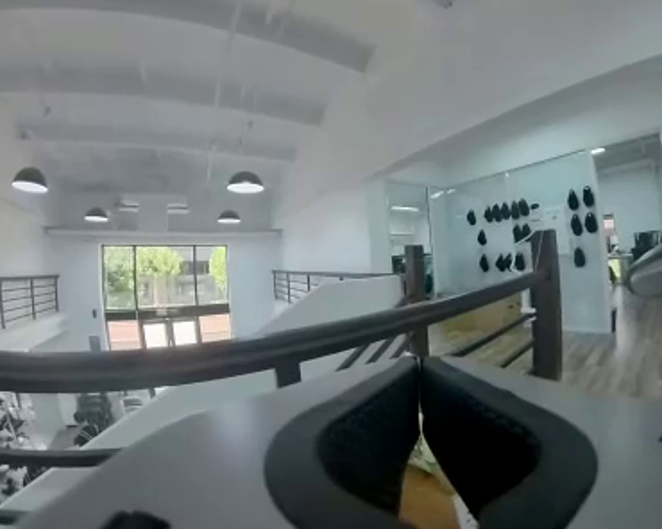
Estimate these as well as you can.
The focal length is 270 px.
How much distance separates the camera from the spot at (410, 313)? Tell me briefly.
Somewhere near 0.85 m.
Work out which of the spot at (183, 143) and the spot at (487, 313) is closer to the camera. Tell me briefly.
Looks like the spot at (487, 313).
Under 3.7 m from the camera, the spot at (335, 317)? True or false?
True.
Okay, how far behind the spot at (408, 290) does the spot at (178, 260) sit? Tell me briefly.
Around 3.59 m deeper.
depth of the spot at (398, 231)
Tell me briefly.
Roughly 4.35 m from the viewpoint.
